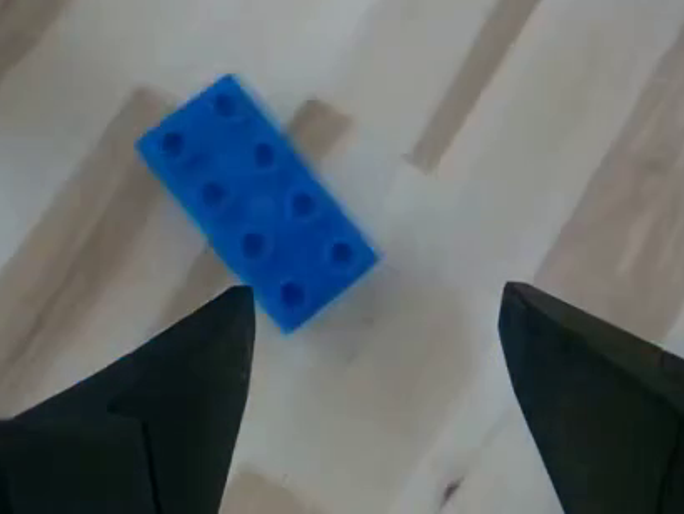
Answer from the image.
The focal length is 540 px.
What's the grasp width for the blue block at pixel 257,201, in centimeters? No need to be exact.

3 centimeters, roughly.

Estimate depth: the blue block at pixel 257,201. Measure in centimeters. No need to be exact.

Maybe 13 centimeters.

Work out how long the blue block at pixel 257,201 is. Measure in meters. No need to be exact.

close to 0.06 meters

